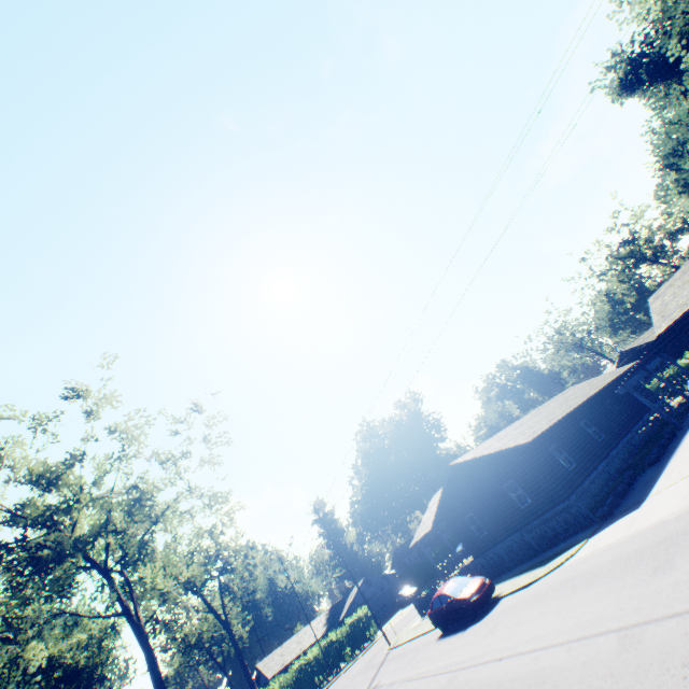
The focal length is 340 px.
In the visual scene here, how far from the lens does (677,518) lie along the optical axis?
1055 centimetres

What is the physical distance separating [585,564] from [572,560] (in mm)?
1676

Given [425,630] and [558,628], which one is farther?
[425,630]

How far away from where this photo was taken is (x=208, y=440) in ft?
75.5

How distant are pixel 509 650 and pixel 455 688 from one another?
2.32 meters

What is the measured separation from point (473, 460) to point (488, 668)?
1339 centimetres

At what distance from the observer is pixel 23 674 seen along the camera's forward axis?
4581 cm

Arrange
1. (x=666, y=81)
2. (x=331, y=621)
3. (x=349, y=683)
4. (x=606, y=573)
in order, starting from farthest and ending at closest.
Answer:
(x=331, y=621) → (x=666, y=81) → (x=349, y=683) → (x=606, y=573)

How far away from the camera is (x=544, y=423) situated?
2308cm

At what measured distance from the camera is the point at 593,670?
7219 millimetres

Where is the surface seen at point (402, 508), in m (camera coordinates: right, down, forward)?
(11.91, 33.96, 71.25)

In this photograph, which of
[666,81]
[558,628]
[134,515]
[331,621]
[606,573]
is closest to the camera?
[558,628]

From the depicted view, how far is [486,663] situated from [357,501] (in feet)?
216

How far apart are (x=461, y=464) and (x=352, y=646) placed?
28.8 metres

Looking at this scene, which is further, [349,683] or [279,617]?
[279,617]

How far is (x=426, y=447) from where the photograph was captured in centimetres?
7200

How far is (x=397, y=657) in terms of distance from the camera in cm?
2184

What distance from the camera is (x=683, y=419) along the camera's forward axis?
22.9 metres

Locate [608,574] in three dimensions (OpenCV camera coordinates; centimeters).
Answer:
(812, 706, 1058)

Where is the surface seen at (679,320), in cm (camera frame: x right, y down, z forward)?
(1924, -139, 1977)

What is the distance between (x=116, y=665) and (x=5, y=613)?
60.4 metres

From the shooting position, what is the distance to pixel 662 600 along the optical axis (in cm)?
761

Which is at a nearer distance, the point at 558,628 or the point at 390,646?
the point at 558,628
